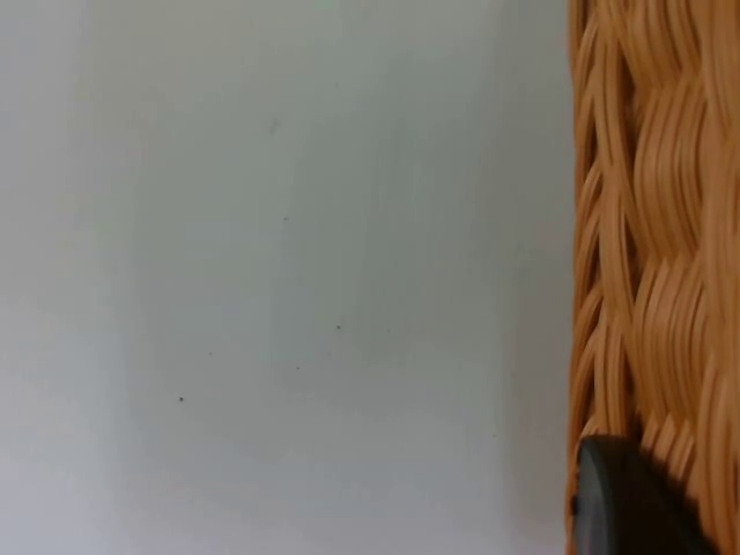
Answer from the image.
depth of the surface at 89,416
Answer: 22.0 cm
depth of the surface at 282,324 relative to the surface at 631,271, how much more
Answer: 10.2 cm
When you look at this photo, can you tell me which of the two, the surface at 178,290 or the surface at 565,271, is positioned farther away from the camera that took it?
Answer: the surface at 565,271
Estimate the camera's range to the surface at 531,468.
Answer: 27.8 cm
